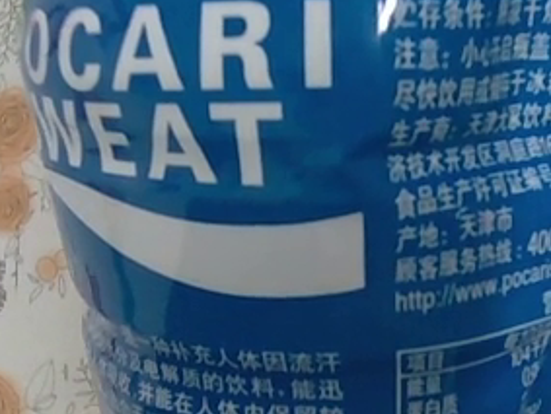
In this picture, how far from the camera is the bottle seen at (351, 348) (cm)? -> 6.2 cm
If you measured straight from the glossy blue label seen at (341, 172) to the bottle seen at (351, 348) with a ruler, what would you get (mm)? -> 15 mm
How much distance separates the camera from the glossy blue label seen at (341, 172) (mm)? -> 59 mm
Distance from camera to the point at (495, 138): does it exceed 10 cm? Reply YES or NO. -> NO
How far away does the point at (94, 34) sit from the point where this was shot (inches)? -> 2.6 in
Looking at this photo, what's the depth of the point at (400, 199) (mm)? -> 59 mm
